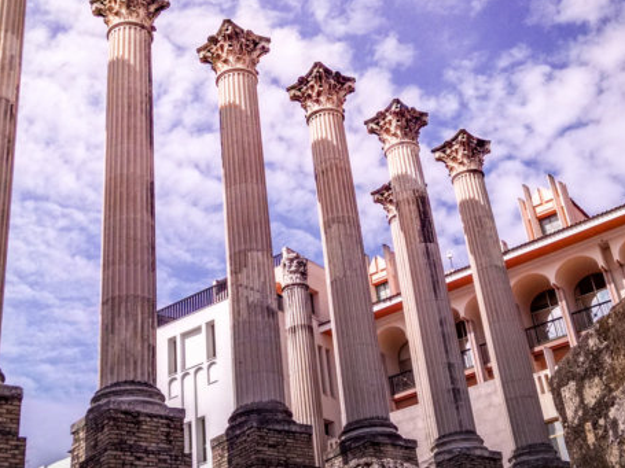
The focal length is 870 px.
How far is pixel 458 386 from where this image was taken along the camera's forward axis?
71.5 feet

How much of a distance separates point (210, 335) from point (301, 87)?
16520mm

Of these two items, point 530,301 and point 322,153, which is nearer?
point 322,153

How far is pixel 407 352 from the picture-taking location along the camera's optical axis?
129 feet

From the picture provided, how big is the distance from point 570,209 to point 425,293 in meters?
19.9

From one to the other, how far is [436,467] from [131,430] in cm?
872

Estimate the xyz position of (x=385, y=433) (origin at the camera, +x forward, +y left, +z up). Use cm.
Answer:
(1876, -158, -429)

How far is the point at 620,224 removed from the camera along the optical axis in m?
32.5

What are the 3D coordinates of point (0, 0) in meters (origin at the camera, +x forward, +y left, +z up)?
(16.71, 5.94, 4.46)

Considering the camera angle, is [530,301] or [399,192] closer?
[399,192]

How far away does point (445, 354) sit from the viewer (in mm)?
22416

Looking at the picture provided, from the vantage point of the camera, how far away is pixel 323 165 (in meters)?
22.4

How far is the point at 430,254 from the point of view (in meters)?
23.8

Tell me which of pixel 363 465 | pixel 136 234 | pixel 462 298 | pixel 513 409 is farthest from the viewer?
pixel 462 298

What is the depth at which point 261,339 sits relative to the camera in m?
18.0

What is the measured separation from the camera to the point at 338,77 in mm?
23447

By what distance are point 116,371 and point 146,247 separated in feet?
8.46

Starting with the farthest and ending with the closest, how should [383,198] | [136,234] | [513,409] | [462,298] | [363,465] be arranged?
[462,298], [383,198], [513,409], [136,234], [363,465]

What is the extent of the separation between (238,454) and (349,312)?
525 cm

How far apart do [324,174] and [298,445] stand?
784 centimetres

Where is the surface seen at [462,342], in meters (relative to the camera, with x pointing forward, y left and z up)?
(37.77, -6.55, -4.74)

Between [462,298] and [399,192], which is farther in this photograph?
[462,298]

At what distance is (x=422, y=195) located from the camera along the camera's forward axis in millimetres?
24491
